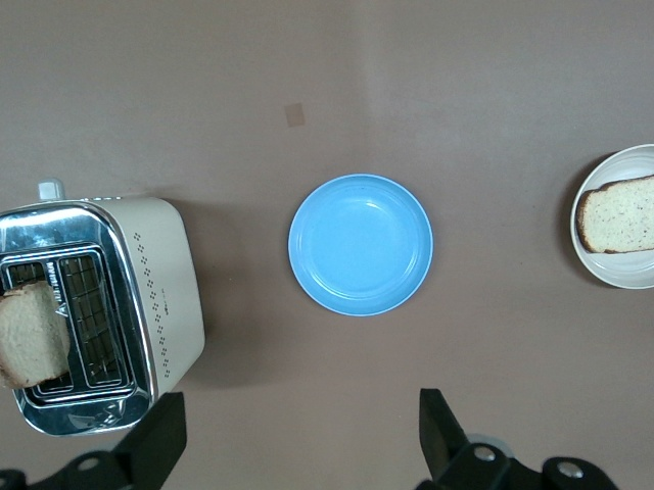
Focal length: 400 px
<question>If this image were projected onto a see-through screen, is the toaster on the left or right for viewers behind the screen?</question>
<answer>right</answer>
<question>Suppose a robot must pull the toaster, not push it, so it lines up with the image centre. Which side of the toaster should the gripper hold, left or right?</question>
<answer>right</answer>
